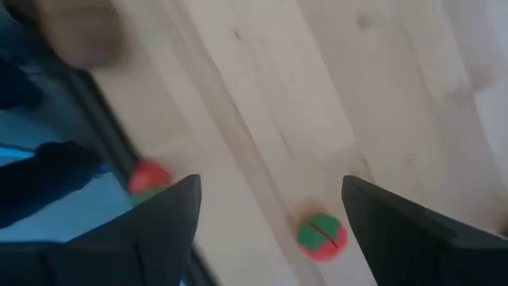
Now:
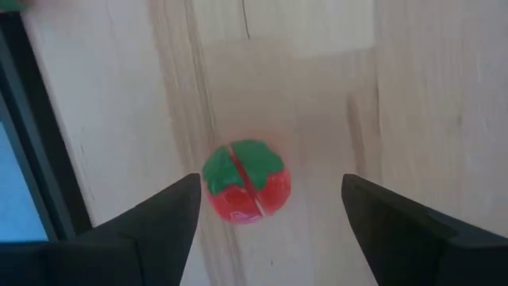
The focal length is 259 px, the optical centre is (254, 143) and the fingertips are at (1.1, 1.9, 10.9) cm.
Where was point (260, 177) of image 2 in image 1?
[334, 234]
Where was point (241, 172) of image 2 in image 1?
[325, 235]
